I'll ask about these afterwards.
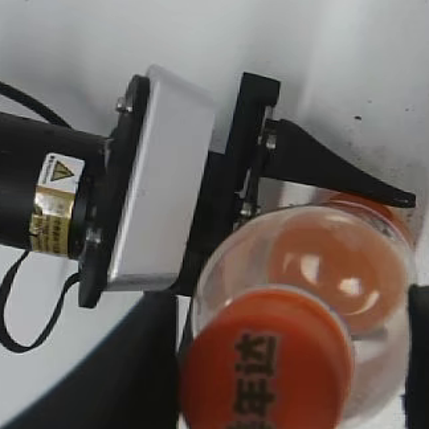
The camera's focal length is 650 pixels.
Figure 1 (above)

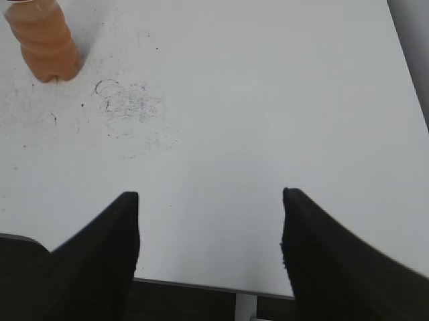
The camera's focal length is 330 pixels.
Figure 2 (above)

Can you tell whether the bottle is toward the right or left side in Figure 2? left
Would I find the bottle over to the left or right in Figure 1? right
